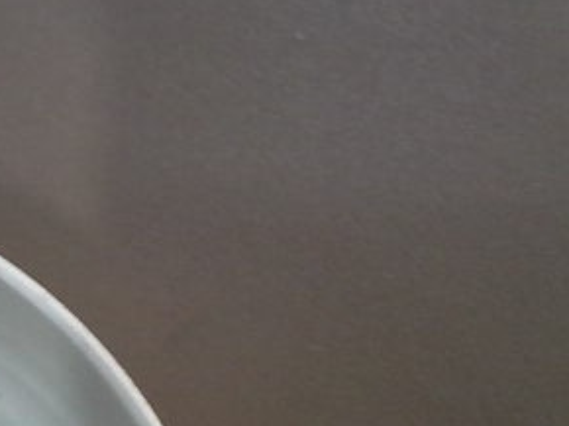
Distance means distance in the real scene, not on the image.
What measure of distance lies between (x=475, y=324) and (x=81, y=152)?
8.8 cm

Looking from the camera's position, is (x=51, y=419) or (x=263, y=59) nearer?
(x=51, y=419)

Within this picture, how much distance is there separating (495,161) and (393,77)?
0.086 feet

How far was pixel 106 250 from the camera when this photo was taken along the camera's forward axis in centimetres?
18.7

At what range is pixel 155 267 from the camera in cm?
18.6

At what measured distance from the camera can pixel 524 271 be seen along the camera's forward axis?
0.18 metres

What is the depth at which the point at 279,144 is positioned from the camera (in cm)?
18.9

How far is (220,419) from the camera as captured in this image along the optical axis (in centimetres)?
18.2

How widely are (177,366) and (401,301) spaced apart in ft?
0.15

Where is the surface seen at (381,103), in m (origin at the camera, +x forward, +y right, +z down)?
(0.190, 0.019, -0.022)

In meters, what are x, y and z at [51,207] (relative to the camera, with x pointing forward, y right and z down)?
(0.188, -0.049, -0.001)

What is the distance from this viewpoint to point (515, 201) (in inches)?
7.34

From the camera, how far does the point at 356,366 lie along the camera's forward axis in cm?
18.3

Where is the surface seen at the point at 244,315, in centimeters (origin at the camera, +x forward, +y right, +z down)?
(18.5, -0.8, 2.1)

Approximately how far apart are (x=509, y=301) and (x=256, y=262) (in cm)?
5.0

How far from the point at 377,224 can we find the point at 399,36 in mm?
39

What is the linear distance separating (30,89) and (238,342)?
7.0cm

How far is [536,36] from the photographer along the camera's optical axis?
0.625ft

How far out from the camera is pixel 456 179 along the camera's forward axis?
0.19m

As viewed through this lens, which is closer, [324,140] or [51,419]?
[51,419]
